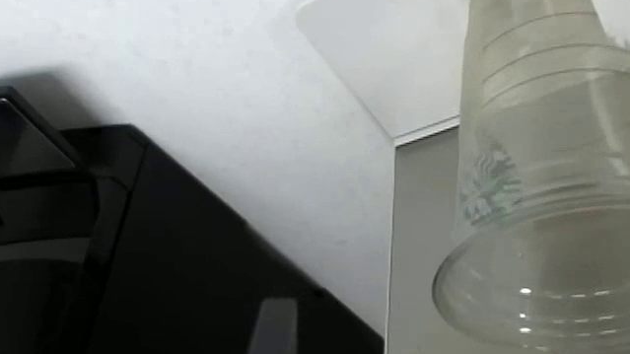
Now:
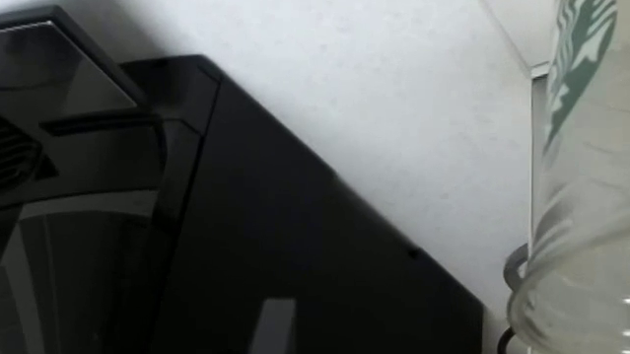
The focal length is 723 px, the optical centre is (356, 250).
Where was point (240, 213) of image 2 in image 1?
[161, 255]
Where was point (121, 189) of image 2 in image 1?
[60, 235]
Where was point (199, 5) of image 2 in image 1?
[128, 85]
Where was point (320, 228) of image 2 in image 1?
[233, 269]
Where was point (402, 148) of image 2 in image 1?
[302, 202]
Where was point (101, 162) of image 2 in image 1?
[42, 212]
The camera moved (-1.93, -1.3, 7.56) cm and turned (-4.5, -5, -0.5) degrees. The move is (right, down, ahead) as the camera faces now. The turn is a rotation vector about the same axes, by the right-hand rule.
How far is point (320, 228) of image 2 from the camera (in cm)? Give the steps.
Match in image 1: (233, 269)
Lens distortion: small
Corrected for the turn = (233, 269) rotated by (4.5, 5, 0.5) degrees = (297, 211)
Shift in x = 297 - 320 = -23 px
Pixels from centre = 297 - 356 = -59 px
Depth = (focal length * move right - pixels from centre * move ahead) / shift = (723 * (-1.93) - (-59) * 7.56) / (-23) = (-1395.39 - (-446.04)) / (-23) = -949.35 / (-23) = 41.3 cm
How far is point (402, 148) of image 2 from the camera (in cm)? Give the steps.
Match in image 1: (302, 202)
Lens distortion: small
Corrected for the turn = (302, 202) rotated by (4.5, 5, 0.5) degrees = (366, 145)
Shift in x = 366 - 402 = -36 px
Pixels from centre = 366 - 356 = 10 px
Depth = (focal length * move right - pixels from centre * move ahead) / shift = (723 * (-1.93) - 10 * 7.56) / (-36) = (-1395.39 - 75.6) / (-36) = -1470.99 / (-36) = 40.9 cm
